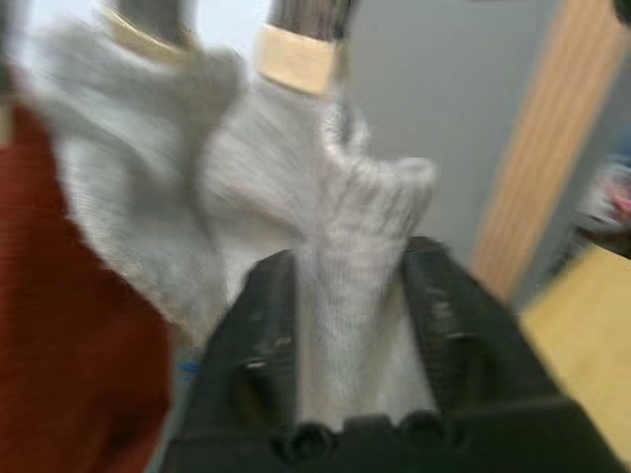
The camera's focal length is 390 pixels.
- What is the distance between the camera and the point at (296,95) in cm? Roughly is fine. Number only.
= 9
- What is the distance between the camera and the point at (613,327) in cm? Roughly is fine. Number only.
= 33
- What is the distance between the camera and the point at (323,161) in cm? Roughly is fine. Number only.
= 8
